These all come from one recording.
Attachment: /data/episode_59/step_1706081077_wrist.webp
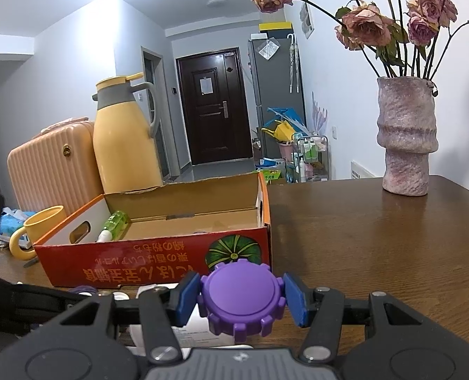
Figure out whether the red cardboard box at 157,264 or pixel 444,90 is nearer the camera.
the red cardboard box at 157,264
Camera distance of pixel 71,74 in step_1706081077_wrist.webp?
about 246.3 centimetres
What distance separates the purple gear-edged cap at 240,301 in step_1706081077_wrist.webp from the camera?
about 12.0 centimetres
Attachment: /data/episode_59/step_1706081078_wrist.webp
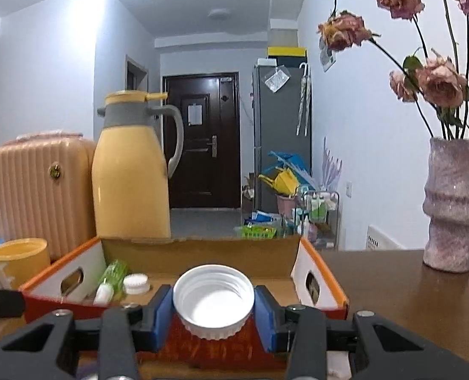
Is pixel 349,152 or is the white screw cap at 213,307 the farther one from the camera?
pixel 349,152
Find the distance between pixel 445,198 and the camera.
about 46.5 centimetres
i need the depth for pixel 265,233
about 276.0 centimetres
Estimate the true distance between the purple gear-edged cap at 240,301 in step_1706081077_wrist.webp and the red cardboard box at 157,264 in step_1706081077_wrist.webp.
about 17.5 centimetres
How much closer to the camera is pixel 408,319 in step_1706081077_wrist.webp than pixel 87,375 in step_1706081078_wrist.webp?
16.3 centimetres
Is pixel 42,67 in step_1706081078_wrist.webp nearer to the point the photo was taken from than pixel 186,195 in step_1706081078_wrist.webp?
yes
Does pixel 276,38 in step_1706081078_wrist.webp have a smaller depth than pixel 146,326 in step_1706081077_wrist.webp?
no
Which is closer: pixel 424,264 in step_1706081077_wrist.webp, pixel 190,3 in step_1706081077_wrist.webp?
pixel 424,264 in step_1706081077_wrist.webp
